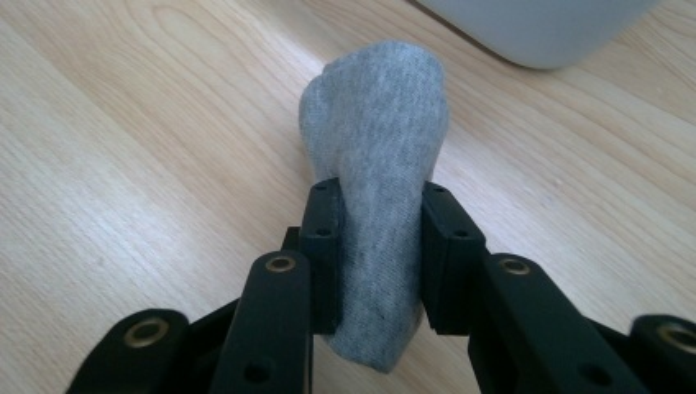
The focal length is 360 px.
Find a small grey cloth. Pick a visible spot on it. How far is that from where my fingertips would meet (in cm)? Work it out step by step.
Where the fingertips would meet: pixel (375, 224), depth ≈ 11.2 cm
Small grey cloth: pixel (373, 105), depth ≈ 9.1 cm
Ahead = object depth - fingertip depth = 9.1 - 11.2 = -2.1 cm
Right of the fingertips ≈ -0.2 cm
Down from the fingertips ≈ -3.2 cm
Distance = √(ahead² + right² + down²) = √((-2.1)² + (-0.2)² + (-3.2)²) = 3.8 cm
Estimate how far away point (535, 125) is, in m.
0.148
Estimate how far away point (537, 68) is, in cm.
14.7
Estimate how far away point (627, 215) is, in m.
0.141
